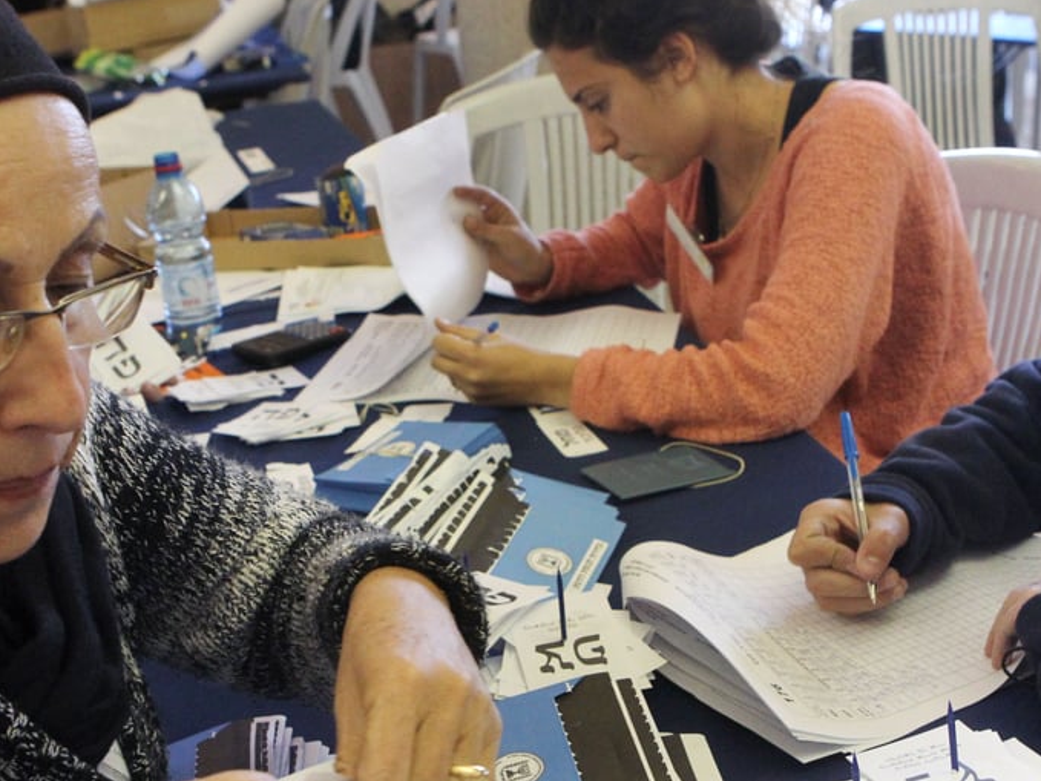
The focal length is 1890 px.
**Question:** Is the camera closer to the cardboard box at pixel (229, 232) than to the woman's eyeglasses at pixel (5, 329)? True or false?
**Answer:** false

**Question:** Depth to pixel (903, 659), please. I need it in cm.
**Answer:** Looks like 105.9 cm.

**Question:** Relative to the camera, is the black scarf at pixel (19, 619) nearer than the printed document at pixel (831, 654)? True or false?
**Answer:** true

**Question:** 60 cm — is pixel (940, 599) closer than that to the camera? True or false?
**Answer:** false

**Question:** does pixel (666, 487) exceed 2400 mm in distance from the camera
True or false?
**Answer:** false

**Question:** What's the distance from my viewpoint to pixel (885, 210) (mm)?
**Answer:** Looks like 1392 mm.

